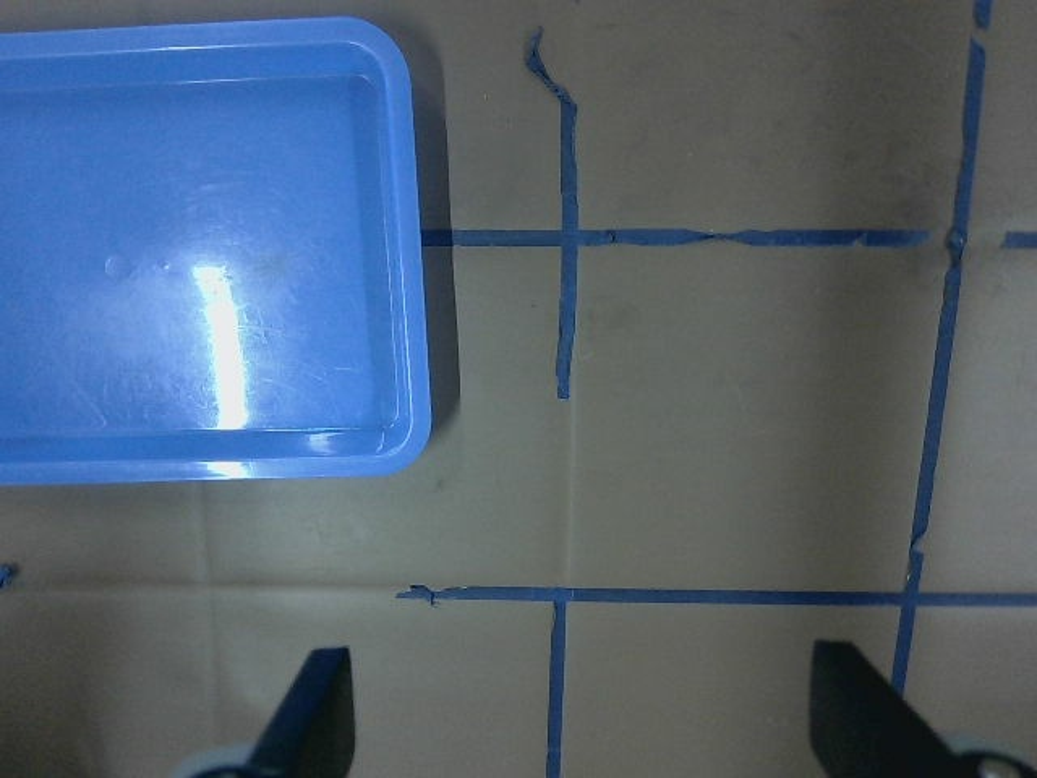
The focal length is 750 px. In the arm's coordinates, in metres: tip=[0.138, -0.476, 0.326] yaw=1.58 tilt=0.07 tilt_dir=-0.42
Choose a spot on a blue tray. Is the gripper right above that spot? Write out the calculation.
Blue tray: at (214, 300)
Spot straight below the gripper: (557, 399)
Offset right in the picture ~ -0.215 m
Offset up in the picture ~ 0.067 m
Picture right, in the arm's axes = (cos(yaw), sin(yaw)) = (cos(1.58), sin(1.58)) = (-0.009, 1.000)
Picture up, in the arm's axes = (-sin(yaw), cos(yaw)) = (-1.000, -0.009)
Move = offset right * picture right + offset up * picture up = -0.215 * (-0.009, 1.000) + 0.067 * (-1.000, -0.009) = (-0.065, -0.216) m
Target = tip + move = (0.138, -0.476) + (-0.065, -0.216) = (0.073, -0.692) m
Distance to move = sqrt((-0.065)**2 + (-0.216)**2) = 0.226 m
Lined up (within 0.02 m)? 0.226 >= 0.02, so no
